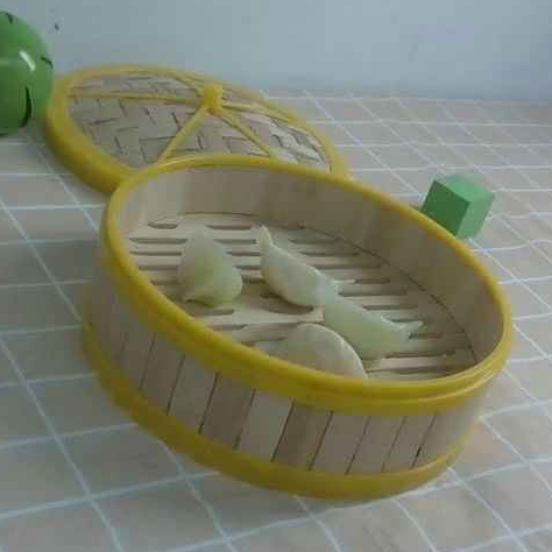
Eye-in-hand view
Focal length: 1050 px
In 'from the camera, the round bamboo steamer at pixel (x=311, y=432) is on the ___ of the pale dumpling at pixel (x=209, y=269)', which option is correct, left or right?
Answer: Right.
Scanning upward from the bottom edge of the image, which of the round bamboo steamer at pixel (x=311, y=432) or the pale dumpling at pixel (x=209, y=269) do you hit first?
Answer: The round bamboo steamer.
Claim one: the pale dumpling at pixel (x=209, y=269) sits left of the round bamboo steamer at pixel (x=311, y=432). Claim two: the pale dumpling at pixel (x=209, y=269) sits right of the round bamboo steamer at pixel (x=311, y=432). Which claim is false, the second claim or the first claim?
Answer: The second claim.
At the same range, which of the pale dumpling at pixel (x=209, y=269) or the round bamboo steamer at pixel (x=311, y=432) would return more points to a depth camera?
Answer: The round bamboo steamer.
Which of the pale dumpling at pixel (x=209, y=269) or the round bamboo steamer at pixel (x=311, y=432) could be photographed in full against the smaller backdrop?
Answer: The pale dumpling.
